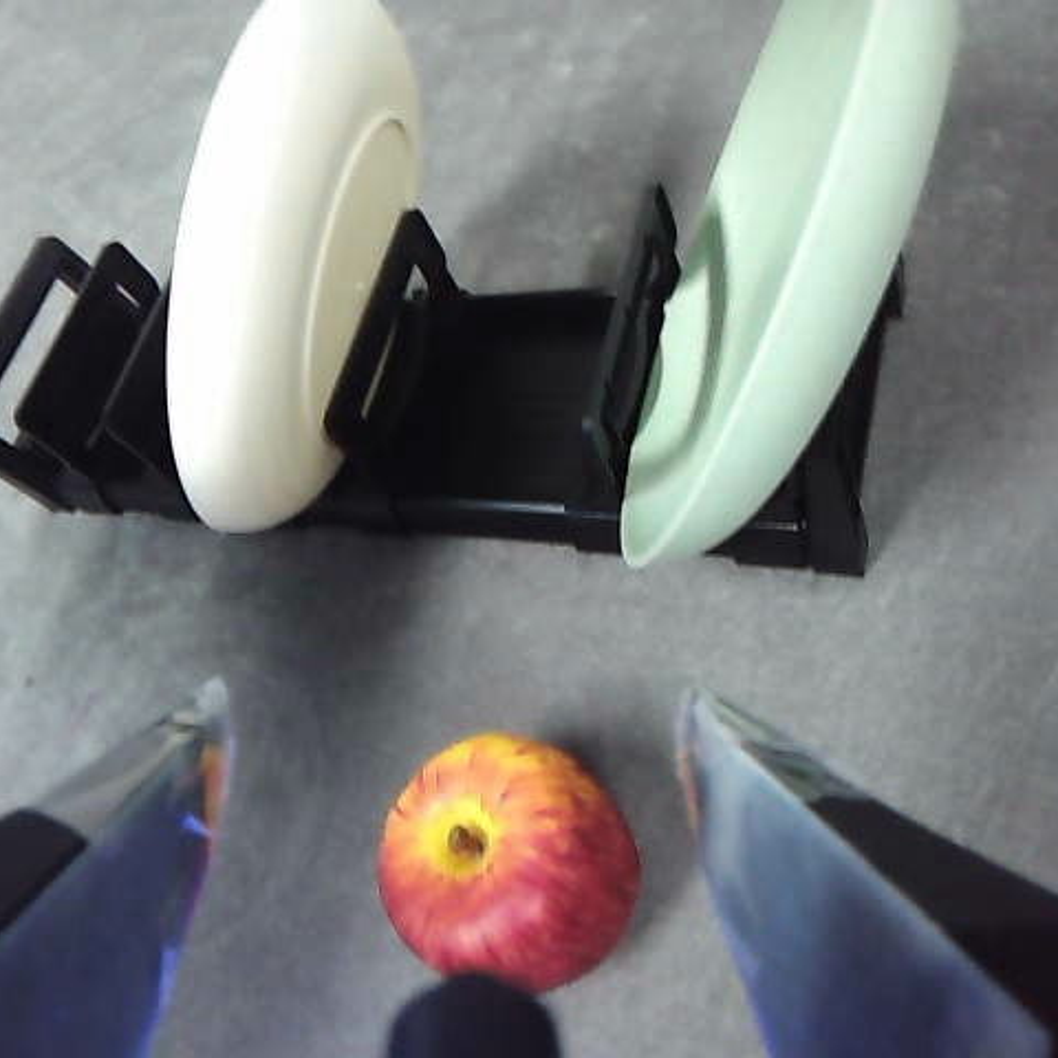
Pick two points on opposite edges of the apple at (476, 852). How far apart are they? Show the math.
Real size ≈ 7.6 cm
Edge pixels: (381, 834), (639, 885)
Size in pixels = √((639 - 381)² + (885 - 834)²) = 263 px
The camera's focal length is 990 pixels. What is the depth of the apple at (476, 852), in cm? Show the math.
Depth = focal length · real size / size in pixels = 990 · 7.6 / 263 = 28.6 cm
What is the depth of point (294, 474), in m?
0.35
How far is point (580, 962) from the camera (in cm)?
27.6
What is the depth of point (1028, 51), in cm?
39.9
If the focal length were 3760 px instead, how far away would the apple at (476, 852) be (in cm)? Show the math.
Depth = focal length · real size / size in pixels = 3760 · 7.6 / 263 = 108.7 cm
